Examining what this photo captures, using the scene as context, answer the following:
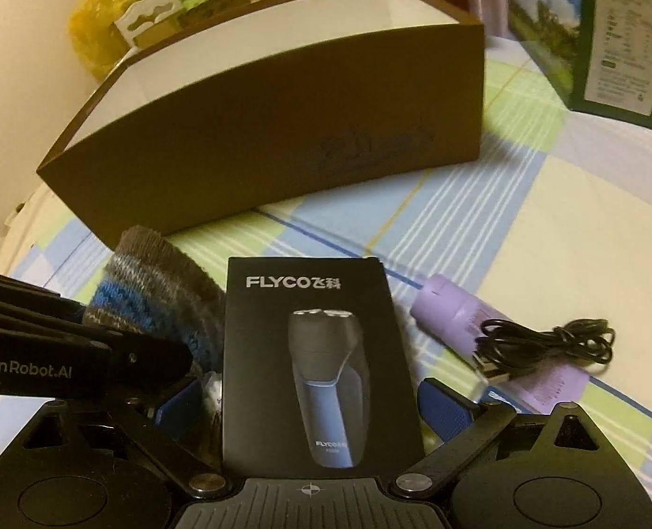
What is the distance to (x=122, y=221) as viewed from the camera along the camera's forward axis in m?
0.27

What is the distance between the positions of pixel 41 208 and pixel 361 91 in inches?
57.84

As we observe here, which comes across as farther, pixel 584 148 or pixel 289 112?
pixel 584 148

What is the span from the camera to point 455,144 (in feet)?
0.81

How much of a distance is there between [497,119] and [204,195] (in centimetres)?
27.5

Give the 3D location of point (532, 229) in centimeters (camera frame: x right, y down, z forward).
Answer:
(14.3, -2.7, 21.3)

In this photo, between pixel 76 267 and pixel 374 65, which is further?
pixel 76 267

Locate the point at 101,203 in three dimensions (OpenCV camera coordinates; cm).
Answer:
(-18.4, -5.5, 24.7)

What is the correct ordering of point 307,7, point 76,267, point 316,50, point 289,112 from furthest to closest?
point 307,7
point 76,267
point 289,112
point 316,50

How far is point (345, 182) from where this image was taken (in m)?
0.27

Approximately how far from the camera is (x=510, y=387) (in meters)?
0.14

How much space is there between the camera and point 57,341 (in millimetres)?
76

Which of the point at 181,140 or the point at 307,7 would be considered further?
the point at 307,7

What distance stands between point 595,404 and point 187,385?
8.15 inches

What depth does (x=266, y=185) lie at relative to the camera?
0.27m

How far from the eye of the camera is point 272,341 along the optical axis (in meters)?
0.14

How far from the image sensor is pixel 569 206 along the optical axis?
217mm

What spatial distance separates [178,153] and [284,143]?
7.6cm

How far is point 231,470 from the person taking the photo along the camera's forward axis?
0.10 meters

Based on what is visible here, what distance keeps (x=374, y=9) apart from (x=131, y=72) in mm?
318

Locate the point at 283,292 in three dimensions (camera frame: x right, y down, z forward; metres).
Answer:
(-0.019, 0.013, 0.157)

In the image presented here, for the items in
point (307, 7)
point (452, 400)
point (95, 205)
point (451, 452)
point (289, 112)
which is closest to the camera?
point (451, 452)

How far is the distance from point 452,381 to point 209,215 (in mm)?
223
